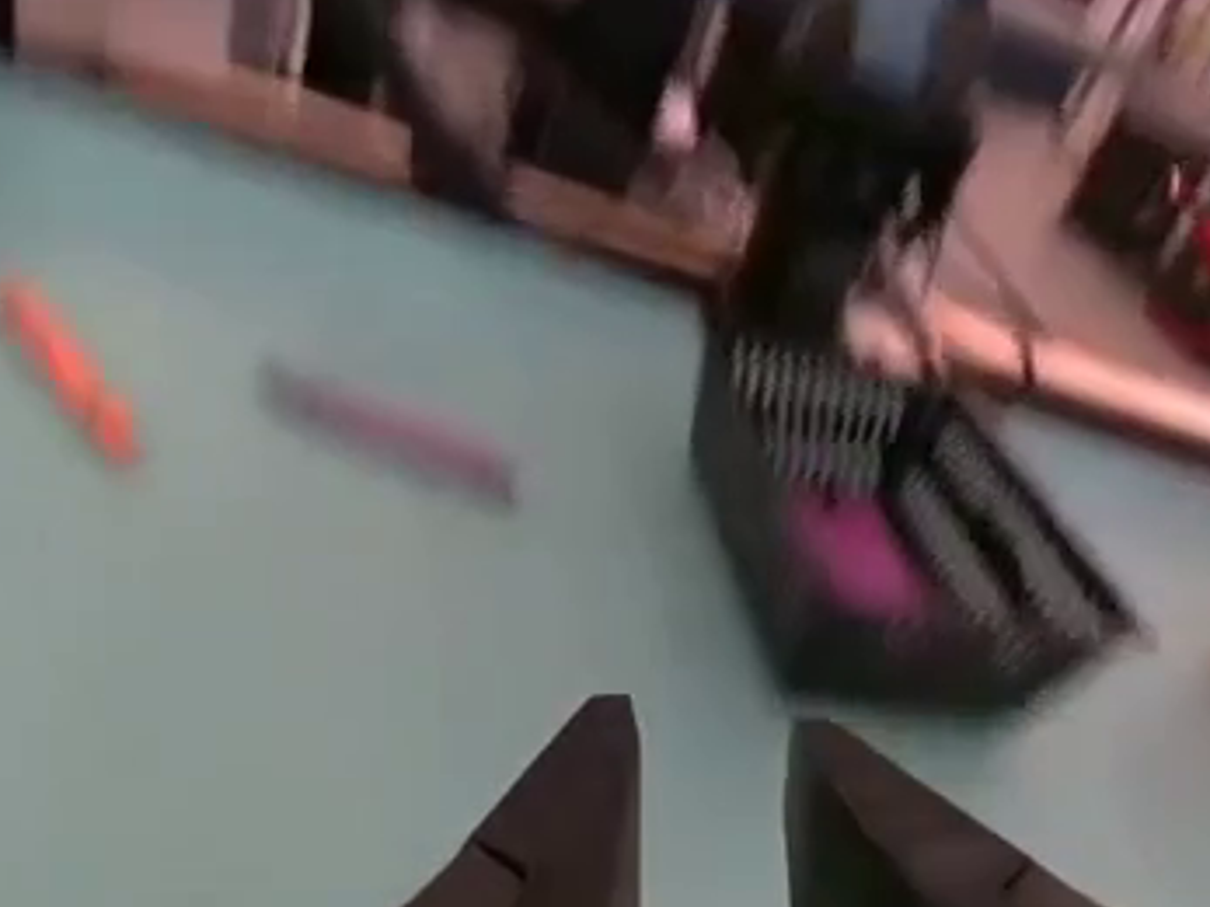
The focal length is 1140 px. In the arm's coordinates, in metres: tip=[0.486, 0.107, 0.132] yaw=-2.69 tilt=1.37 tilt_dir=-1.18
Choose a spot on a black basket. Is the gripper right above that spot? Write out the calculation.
Black basket: at (890, 538)
Spot straight below the gripper: below the image
Offset right in the image ≈ 0.131 m
Offset up in the image ≈ 0.286 m
Image right, in the arm's axes = (cos(yaw), sin(yaw)) = (cos(-2.69), sin(-2.69)) = (-0.900, -0.436)
Image up, in the arm's axes = (-sin(yaw), cos(yaw)) = (0.436, -0.900)
Move = offset right × image right + offset up × image up = 0.131 × (-0.900, -0.436) + 0.286 × (0.436, -0.900) = (0.007, -0.315) m
New position = tip + move = (0.486, 0.107) + (0.007, -0.315) = (0.493, -0.208) m
Distance to move = √(0.007² + (-0.315)²) = 0.315 m
Lined up (within 0.02 m)? 0.315 ≥ 0.02, so no
